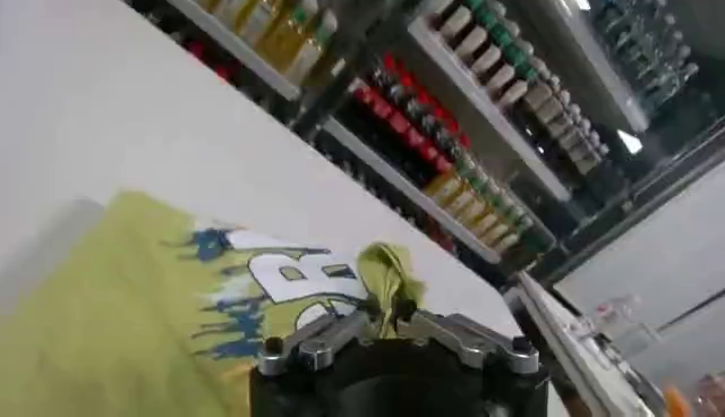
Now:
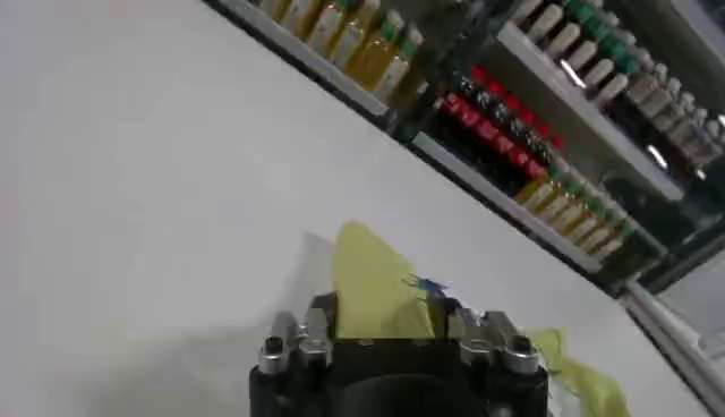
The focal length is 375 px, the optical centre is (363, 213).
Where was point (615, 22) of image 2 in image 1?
[517, 32]
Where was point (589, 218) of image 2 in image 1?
[491, 213]
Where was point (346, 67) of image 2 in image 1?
[257, 44]
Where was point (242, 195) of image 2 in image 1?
[16, 158]
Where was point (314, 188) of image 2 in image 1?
[137, 159]
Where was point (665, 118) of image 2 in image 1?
[557, 125]
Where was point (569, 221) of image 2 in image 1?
[473, 215]
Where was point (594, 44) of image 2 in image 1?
[498, 50]
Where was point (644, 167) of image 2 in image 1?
[539, 169]
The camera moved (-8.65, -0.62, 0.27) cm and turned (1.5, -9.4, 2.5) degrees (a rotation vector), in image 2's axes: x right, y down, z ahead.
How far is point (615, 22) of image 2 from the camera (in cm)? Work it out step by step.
In image 1: (517, 32)
Lens distortion: small
Without the rotation = (517, 32) rotated by (-1.5, 9.4, -2.5) degrees = (583, 21)
Disparity in x = 583 − 615 = -32 px
Pixels from centre = 583 − 363 = 220 px
Depth = (focal length × move right − pixels from centre × move ahead) / disparity = (375 × (-8.65) − 220 × 0.27) / (-32) = (-3243.75 − 59.4) / (-32) = -3303.15 / (-32) = 103.2 cm
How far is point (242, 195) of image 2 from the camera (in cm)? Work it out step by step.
In image 1: (16, 158)
Lens distortion: small
Without the rotation = (16, 158) rotated by (-1.5, 9.4, -2.5) degrees = (115, 186)
Disparity in x = 115 − 242 = -127 px
Pixels from centre = 115 − 363 = -248 px
Depth = (focal length × move right − pixels from centre × move ahead) / disparity = (375 × (-8.65) − (-248) × 0.27) / (-127) = (-3243.75 − (-66.96)) / (-127) = -3176.79 / (-127) = 25.0 cm
